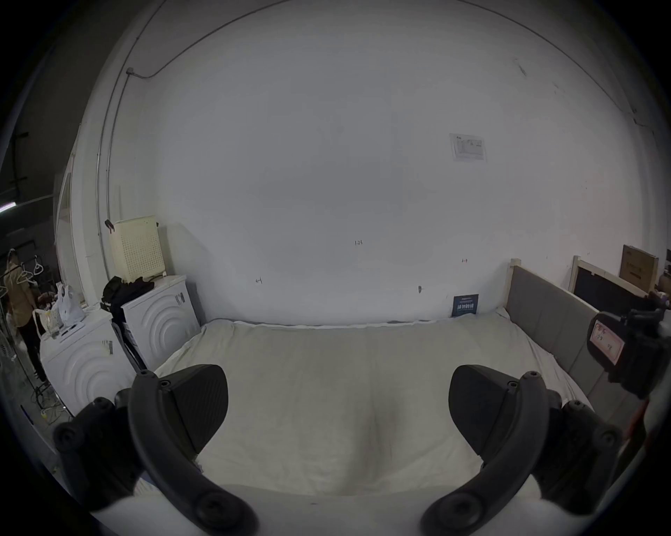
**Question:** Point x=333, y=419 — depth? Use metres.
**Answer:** Roughly 0.514 metres.

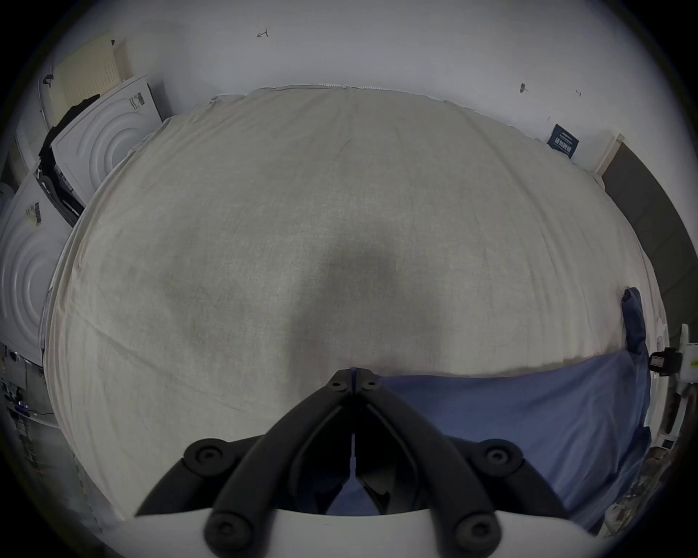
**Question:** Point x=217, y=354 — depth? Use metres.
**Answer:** Roughly 0.119 metres.

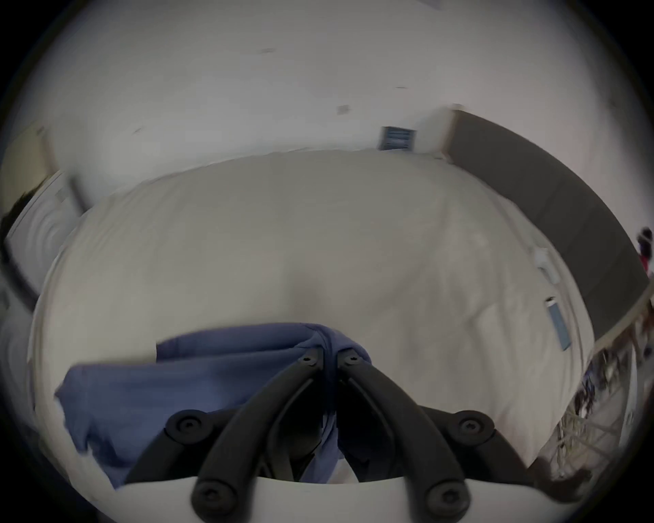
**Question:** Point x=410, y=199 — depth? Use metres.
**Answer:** Roughly 0.475 metres.

